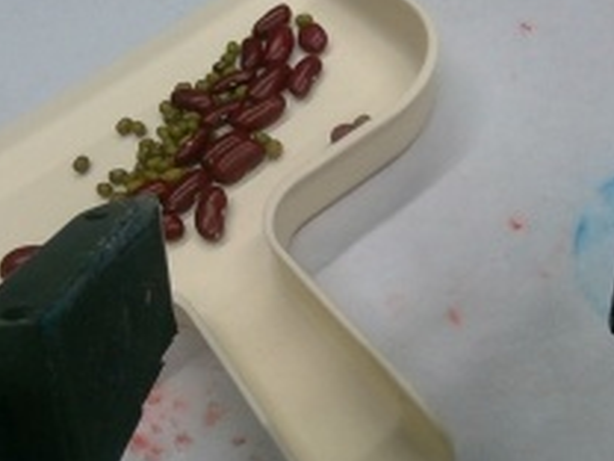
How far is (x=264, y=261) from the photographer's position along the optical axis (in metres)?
0.167

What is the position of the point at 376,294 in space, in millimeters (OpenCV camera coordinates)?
(17, 15, 154)

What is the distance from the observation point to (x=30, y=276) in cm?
8.4

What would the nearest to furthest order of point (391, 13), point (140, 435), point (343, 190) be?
point (140, 435), point (343, 190), point (391, 13)

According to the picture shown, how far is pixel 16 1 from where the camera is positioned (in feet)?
0.868

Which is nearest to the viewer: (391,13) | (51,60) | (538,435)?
(538,435)

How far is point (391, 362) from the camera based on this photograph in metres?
0.143

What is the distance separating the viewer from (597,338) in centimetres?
13.5

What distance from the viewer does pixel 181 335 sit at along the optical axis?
0.161 meters

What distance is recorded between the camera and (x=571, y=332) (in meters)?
0.137

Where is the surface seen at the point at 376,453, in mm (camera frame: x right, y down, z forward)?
(15, 47, 133)

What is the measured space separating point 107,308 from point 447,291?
0.286 feet

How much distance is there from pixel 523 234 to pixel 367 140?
4.6 centimetres

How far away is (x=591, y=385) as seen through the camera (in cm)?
12.9

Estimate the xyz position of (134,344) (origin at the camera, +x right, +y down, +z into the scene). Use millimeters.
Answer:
(-25, 17, 94)

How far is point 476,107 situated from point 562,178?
0.034 metres

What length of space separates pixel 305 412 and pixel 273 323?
2.4 cm

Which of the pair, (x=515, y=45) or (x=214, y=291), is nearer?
(x=214, y=291)

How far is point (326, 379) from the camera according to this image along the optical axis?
145 millimetres

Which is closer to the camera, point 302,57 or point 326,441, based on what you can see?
point 326,441

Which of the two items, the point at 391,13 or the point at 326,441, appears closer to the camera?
the point at 326,441

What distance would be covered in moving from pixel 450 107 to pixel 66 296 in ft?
0.434

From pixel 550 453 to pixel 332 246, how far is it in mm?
72
